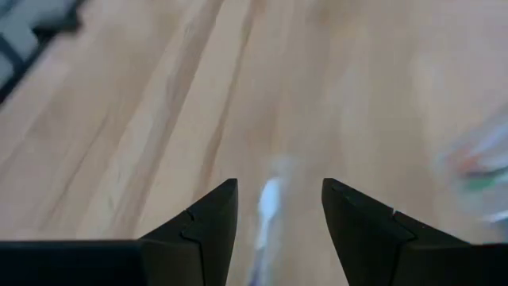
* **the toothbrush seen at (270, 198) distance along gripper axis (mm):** 88
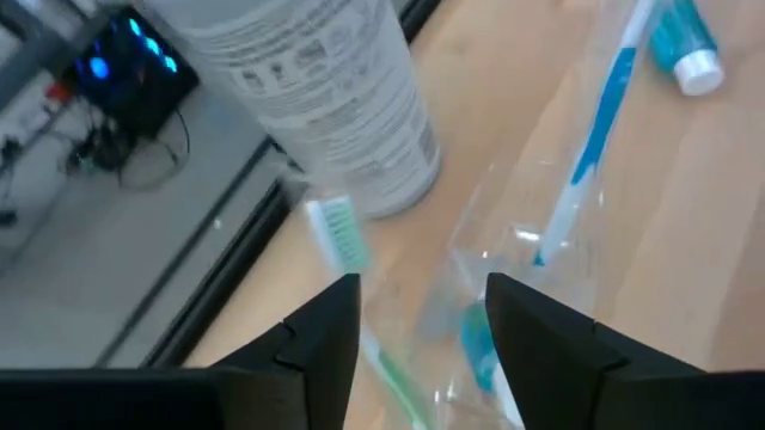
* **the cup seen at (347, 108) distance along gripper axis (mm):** 120
